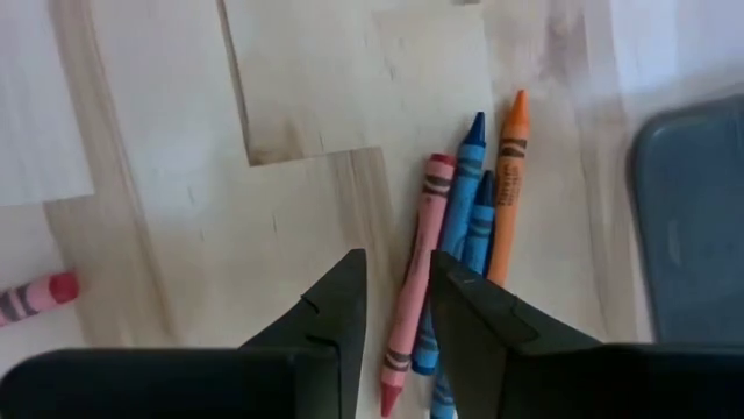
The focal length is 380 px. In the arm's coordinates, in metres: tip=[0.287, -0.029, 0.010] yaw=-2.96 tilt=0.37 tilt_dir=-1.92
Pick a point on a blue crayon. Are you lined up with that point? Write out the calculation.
Blue crayon: at (471, 151)
Where the gripper would land: (387, 259)
Gap right in the image: about 0.029 m
Gap up in the image: about 0.037 m
Image right, in the arm's axes = (cos(yaw), sin(yaw)) = (cos(-2.96), sin(-2.96)) = (-0.984, -0.181)
Image up, in the arm's axes = (-sin(yaw), cos(yaw)) = (0.181, -0.984)
Move = gap right * image right + gap up * image up = 0.029 * (-0.984, -0.181) + 0.037 * (0.181, -0.984) = (-0.022, -0.042) m
Goal = tip + move = (0.287, -0.029) + (-0.022, -0.042) = (0.265, -0.071) m
Length of the move = sqrt((-0.022)^2 + (-0.042)^2) = 0.047 m
Lined up (within 0.02 m)? 0.047 >= 0.02, so no
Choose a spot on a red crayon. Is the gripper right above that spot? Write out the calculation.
Red crayon: at (31, 298)
Where the gripper would land: (387, 259)
Gap right in the image: about -0.101 m
Gap up in the image: about -0.006 m
Image right, in the arm's axes = (cos(yaw), sin(yaw)) = (cos(-2.96), sin(-2.96)) = (-0.984, -0.181)
Image up, in the arm's axes = (-sin(yaw), cos(yaw)) = (0.181, -0.984)
Move = gap right * image right + gap up * image up = -0.101 * (-0.984, -0.181) + (-0.006) * (0.181, -0.984) = (0.098, 0.024) m
Goal = tip + move = (0.287, -0.029) + (0.098, 0.024) = (0.385, -0.005) m
Length of the move = sqrt(0.098^2 + 0.024^2) = 0.101 m
Lined up (within 0.02 m)? 0.101 >= 0.02, so no
